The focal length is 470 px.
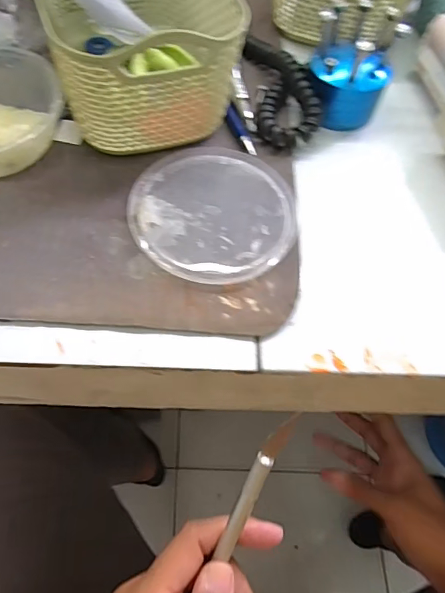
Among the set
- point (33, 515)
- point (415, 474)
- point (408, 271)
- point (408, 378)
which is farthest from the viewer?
point (33, 515)

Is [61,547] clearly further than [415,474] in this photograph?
Yes

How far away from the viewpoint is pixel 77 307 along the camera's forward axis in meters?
0.261

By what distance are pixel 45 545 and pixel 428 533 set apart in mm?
363

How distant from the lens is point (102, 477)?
0.543m

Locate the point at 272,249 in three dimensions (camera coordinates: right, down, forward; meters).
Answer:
(0.031, -0.029, 0.290)

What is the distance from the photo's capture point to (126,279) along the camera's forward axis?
27.4 cm

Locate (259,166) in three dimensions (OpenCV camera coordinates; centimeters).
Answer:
(2.6, -8.9, 31.7)

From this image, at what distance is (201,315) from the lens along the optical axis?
0.266 metres

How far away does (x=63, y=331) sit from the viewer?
0.838 ft

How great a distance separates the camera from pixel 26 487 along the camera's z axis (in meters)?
0.490

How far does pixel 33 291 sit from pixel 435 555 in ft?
1.228

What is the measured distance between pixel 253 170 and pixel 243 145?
0.091 feet

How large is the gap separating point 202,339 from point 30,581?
371 mm

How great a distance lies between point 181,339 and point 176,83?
0.150 meters

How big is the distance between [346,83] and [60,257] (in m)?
0.229

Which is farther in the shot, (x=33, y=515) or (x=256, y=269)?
(x=33, y=515)

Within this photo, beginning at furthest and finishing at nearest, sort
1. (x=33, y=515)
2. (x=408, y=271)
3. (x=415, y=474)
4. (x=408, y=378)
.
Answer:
(x=33, y=515), (x=415, y=474), (x=408, y=271), (x=408, y=378)

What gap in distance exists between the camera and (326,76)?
0.330m

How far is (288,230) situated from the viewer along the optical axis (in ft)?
0.979

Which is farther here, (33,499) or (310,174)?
(33,499)

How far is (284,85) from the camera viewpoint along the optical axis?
1.139 ft

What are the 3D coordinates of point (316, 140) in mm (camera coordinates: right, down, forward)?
(69, -116, 345)
